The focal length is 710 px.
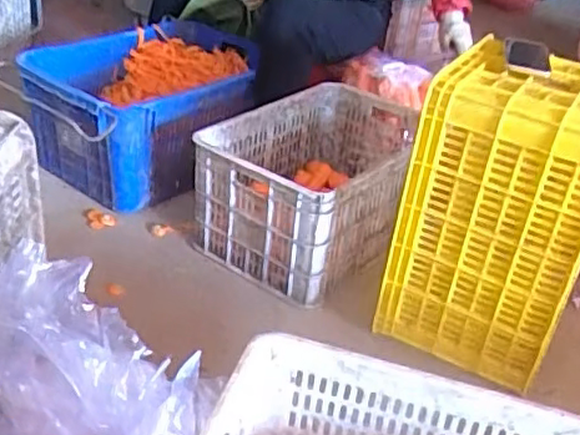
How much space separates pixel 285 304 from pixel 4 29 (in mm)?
1544

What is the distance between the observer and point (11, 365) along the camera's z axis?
2.624ft

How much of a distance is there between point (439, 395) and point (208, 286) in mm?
724

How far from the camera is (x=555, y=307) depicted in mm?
1183

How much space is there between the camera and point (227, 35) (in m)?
2.021

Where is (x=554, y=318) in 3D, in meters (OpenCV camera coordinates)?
(0.437, 0.167, 1.192)

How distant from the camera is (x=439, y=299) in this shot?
126.9cm

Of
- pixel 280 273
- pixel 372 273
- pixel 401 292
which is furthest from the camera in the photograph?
pixel 372 273

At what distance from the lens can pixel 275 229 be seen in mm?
1397

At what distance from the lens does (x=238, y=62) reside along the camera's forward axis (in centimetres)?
181.3

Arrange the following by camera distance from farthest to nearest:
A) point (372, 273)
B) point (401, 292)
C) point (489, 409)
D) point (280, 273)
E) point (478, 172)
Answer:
point (372, 273) → point (280, 273) → point (401, 292) → point (478, 172) → point (489, 409)

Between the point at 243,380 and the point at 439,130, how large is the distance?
49.8cm

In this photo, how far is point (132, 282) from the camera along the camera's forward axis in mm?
1565

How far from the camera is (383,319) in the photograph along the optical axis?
1.336 m

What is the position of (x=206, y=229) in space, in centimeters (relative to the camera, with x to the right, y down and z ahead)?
(-18.1, 2.7, 152.8)

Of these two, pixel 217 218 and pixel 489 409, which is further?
pixel 217 218

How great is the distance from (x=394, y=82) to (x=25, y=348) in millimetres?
1163

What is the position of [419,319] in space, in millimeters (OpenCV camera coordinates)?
(236, 186, 1303)

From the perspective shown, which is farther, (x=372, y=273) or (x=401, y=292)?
(x=372, y=273)

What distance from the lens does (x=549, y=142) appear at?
1066 millimetres

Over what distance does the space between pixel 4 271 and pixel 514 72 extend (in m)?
0.850

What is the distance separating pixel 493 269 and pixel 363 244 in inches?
14.42

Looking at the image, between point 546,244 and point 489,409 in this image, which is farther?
point 546,244
